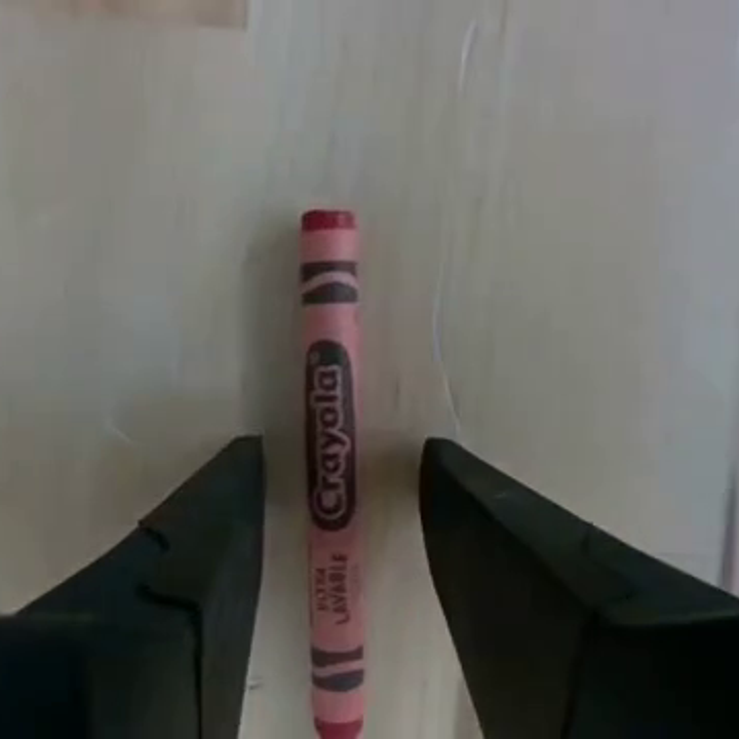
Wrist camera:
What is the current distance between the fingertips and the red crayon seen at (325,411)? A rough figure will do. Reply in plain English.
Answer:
Straight-line range from the fingertips to the red crayon seen at (325,411): 16 mm.
